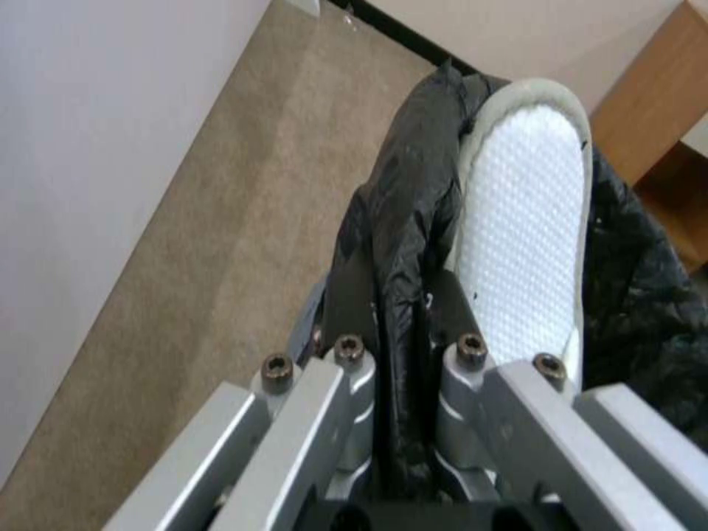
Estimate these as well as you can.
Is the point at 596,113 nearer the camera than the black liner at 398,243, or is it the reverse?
the black liner at 398,243
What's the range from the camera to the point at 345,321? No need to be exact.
approximately 4 inches
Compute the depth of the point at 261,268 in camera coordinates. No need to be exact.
approximately 26 inches
